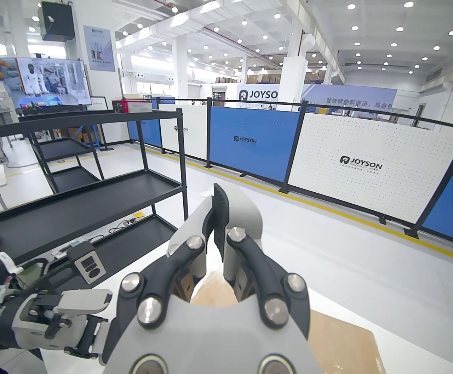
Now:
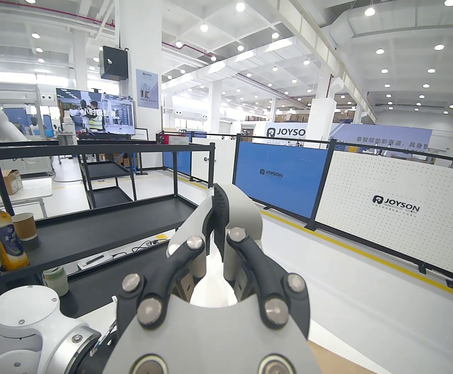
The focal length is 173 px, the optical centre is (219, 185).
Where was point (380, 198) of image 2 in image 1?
[347, 158]
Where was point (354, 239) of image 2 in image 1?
[323, 198]
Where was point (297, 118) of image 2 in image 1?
[269, 79]
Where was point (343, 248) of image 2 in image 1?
[313, 204]
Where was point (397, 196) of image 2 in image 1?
[362, 155]
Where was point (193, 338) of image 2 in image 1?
on the gripper
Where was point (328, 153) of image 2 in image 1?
[300, 116]
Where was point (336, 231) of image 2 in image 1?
[307, 192]
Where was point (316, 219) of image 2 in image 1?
[289, 182]
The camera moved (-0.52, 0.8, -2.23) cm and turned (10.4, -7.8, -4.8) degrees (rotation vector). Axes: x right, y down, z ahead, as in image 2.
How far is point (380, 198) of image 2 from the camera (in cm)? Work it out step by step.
Match in image 1: (347, 158)
Lens distortion: too large to triangulate
Depth ≈ 168.6 cm
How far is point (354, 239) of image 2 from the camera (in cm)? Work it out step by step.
Match in image 1: (323, 198)
Lens distortion: too large to triangulate
Depth ≈ 191.1 cm
